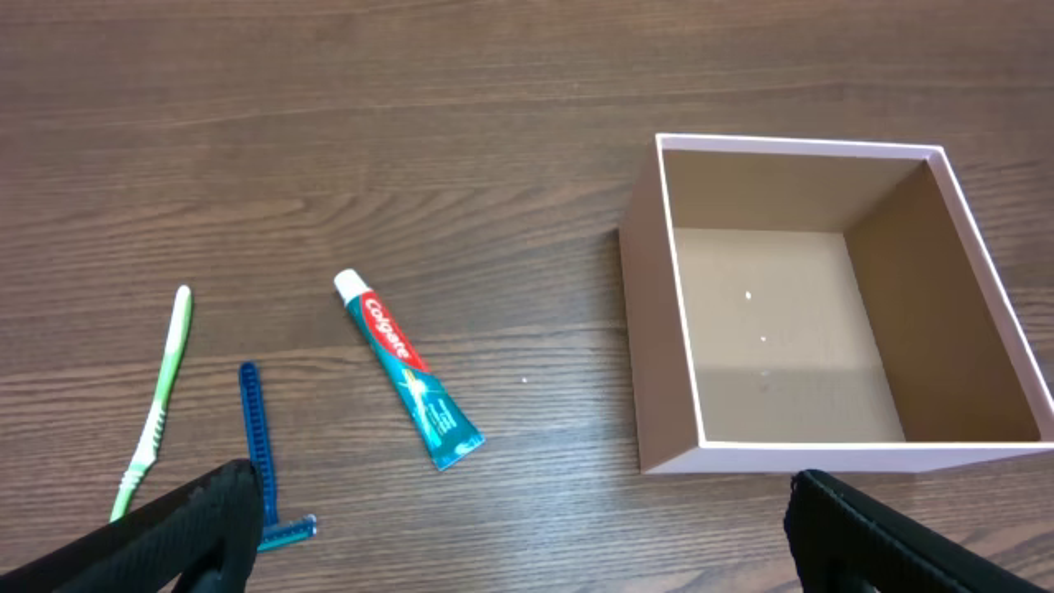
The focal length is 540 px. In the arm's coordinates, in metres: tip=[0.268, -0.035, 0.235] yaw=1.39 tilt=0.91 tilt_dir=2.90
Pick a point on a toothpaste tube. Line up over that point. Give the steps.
Toothpaste tube: pixel (452, 437)
Spot straight below the gripper: (492, 536)
Gap right in the picture ≈ -0.027 m
Gap up in the picture ≈ 0.054 m
Picture right, in the arm's axes = (cos(yaw), sin(yaw)) = (cos(1.39), sin(1.39)) = (0.180, 0.984)
Picture up, in the arm's axes = (-sin(yaw), cos(yaw)) = (-0.984, 0.180)
Move = gap right × picture right + gap up × picture up = -0.027 × (0.180, 0.984) + 0.054 × (-0.984, 0.180) = (-0.058, -0.017) m
Target = tip + move = (0.268, -0.035) + (-0.058, -0.017) = (0.210, -0.052) m
Length of the move = √((-0.058)² + (-0.017)²) = 0.060 m
Already lined up (within 0.02 m)? 0.060 ≥ 0.02, so no
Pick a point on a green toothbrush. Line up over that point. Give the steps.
Green toothbrush: pixel (144, 458)
Spot straight below the gripper: (492, 536)
Gap right in the picture ≈ -0.208 m
Gap up in the picture ≈ 0.039 m
Picture right, in the arm's axes = (cos(yaw), sin(yaw)) = (cos(1.39), sin(1.39)) = (0.180, 0.984)
Picture up, in the arm's axes = (-sin(yaw), cos(yaw)) = (-0.984, 0.180)
Move = gap right × picture right + gap up × picture up = -0.208 × (0.180, 0.984) + 0.039 × (-0.984, 0.180) = (-0.076, -0.198) m
Target = tip + move = (0.268, -0.035) + (-0.076, -0.198) = (0.192, -0.233) m
Length of the move = √((-0.076)² + (-0.198)²) = 0.212 m
Already lined up (within 0.02 m)? 0.212 ≥ 0.02, so no
